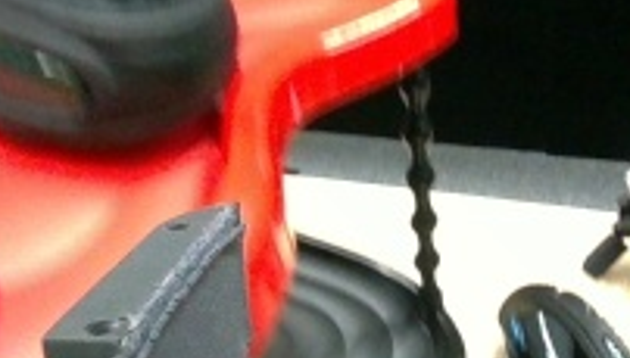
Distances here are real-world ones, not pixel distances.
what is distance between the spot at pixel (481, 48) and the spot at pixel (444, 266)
approximately 966 mm
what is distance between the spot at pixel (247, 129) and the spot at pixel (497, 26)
approximately 1322 mm
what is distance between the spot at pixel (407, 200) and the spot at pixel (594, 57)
approximately 898 mm
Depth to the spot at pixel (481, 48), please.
approximately 1453 mm
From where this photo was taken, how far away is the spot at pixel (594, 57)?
approximately 1363 mm
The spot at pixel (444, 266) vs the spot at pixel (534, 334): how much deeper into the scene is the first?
approximately 174 mm
